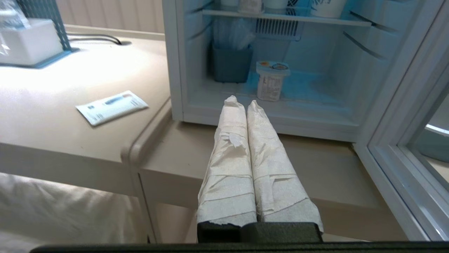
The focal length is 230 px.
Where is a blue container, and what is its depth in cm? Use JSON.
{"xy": [231, 60], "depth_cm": 48.3}
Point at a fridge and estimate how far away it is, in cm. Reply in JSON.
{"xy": [363, 93], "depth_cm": 39.7}
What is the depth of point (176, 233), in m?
0.65
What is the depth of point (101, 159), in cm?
38.3
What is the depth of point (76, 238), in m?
0.74
